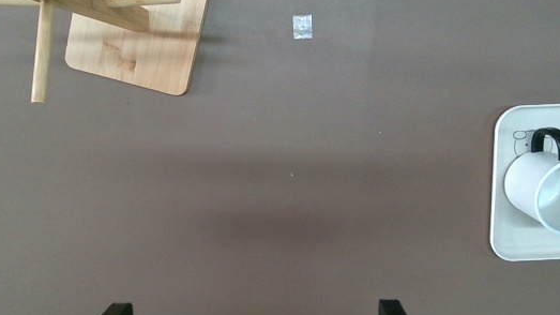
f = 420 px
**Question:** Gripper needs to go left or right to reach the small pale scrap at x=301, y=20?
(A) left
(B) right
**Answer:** B

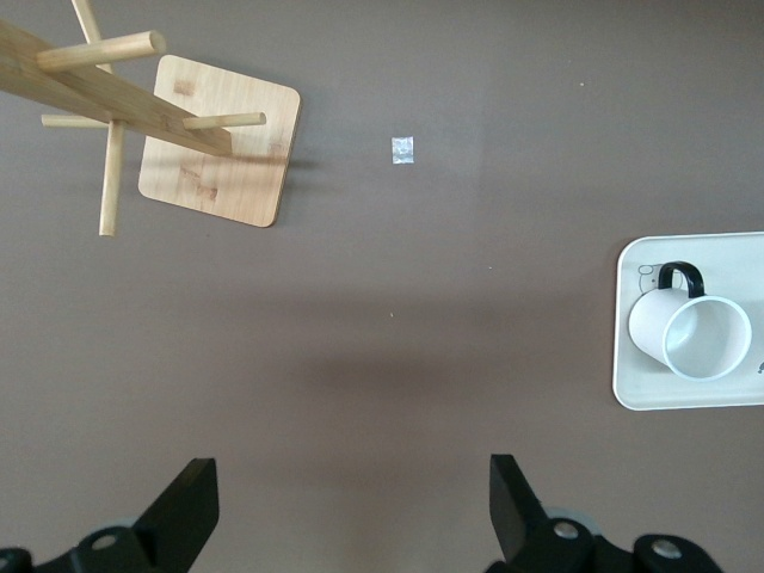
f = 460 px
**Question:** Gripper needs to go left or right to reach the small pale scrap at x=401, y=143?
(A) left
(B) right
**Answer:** B

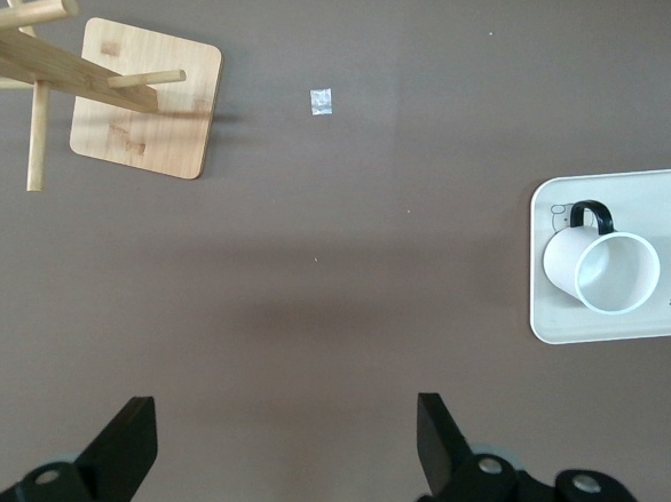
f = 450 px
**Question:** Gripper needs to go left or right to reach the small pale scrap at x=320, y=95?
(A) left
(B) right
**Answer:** B

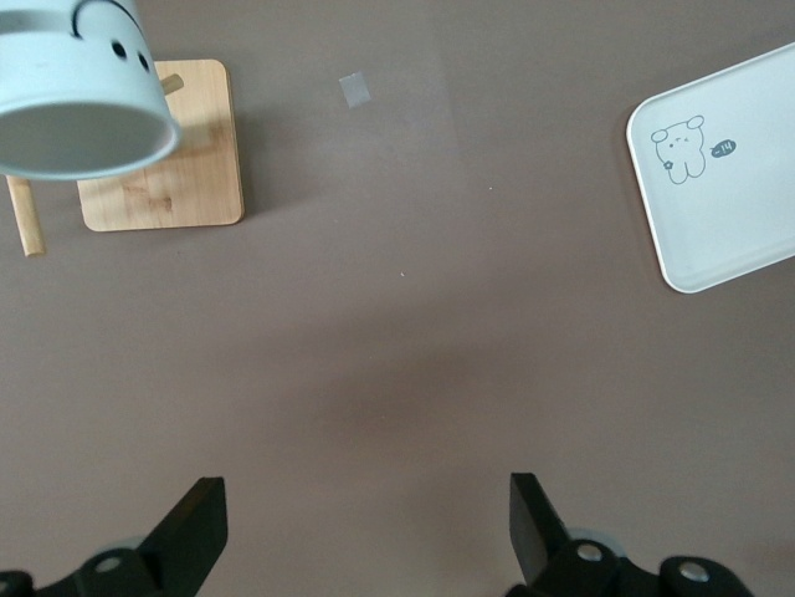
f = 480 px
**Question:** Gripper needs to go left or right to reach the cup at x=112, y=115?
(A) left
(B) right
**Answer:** A

